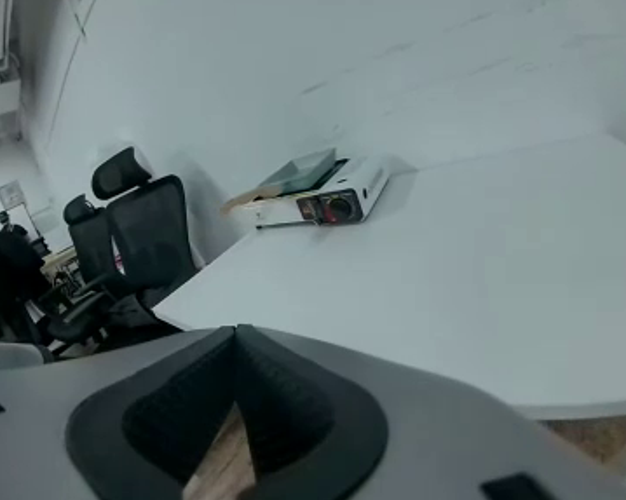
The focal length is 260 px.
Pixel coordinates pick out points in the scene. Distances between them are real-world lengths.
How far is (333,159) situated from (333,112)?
0.458ft

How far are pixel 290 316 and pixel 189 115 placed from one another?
38.37 inches

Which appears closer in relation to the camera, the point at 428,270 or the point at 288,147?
the point at 428,270

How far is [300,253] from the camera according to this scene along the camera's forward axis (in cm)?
54.7

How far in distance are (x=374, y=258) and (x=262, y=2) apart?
0.780 metres

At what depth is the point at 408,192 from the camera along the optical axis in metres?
0.605

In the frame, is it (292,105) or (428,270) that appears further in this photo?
(292,105)

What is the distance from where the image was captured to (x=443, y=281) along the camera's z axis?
347 millimetres

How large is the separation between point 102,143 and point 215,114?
121.1 centimetres

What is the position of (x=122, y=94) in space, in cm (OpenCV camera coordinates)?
(-100.8, -83.3, 101.1)

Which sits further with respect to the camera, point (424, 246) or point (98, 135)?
point (98, 135)

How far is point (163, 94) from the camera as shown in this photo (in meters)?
0.911

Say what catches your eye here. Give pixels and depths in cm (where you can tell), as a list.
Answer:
- stove (330,201): 55.0 cm
- wooden handle (243,199)
- flat grey pan (295,173)

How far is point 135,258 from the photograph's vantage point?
1.145m

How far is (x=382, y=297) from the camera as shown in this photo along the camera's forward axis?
0.367m

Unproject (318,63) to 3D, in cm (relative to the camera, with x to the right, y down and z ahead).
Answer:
(4.1, -51.6, 63.5)

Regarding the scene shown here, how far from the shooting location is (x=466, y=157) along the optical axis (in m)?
0.637

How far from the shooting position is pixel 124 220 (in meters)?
1.098
